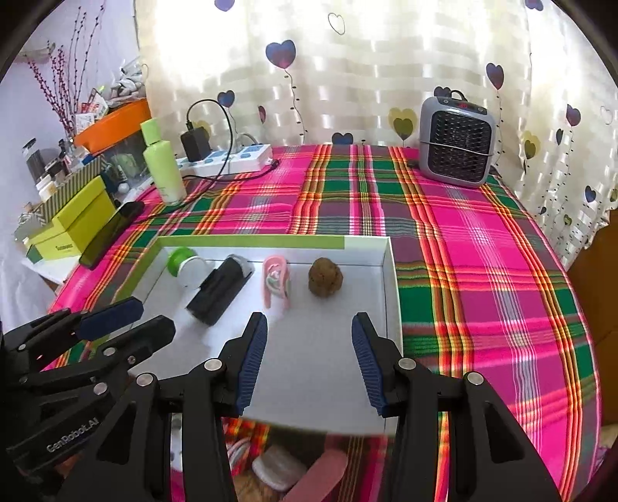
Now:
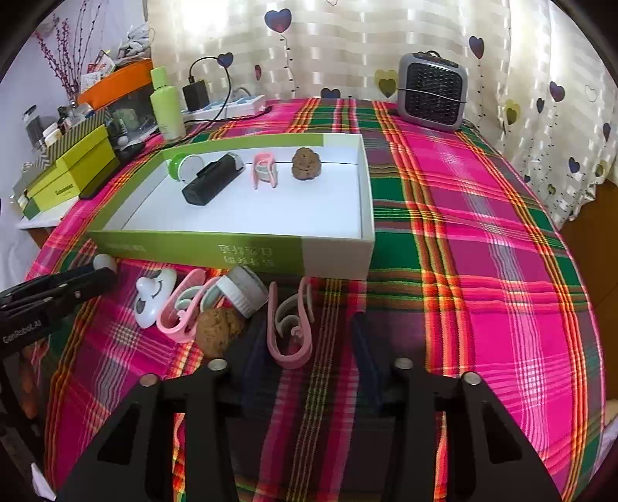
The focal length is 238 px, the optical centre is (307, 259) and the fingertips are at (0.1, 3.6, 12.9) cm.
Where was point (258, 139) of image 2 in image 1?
[268, 235]
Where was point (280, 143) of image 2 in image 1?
[292, 244]
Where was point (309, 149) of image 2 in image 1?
[328, 260]
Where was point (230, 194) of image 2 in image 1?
[239, 309]
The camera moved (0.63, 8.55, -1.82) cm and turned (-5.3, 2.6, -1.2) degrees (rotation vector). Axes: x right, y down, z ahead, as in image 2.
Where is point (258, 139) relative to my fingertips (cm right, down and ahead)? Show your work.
In image 1: (268, 235)
Lens distortion: too large to triangulate
Depth: about 21.9 cm
Right of the camera: about -4.9 cm
Down from the camera: about -12.3 cm
From the fingertips = (right, down, depth) - fingertips = (-4.9, -12.3, 21.9) - (0.1, 3.6, 12.9) = (-5.0, -15.9, 9.0) cm
Between the fingers? no
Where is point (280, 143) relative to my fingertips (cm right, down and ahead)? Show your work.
In image 1: (292, 244)
Lens distortion: too large to triangulate
Depth: about 22.0 cm
Right of the camera: about -2.7 cm
Down from the camera: about -11.7 cm
From the fingertips = (right, down, depth) - fingertips = (-2.7, -11.7, 22.0) - (0.1, 3.6, 12.9) = (-2.8, -15.3, 9.1) cm
Between the fingers? no
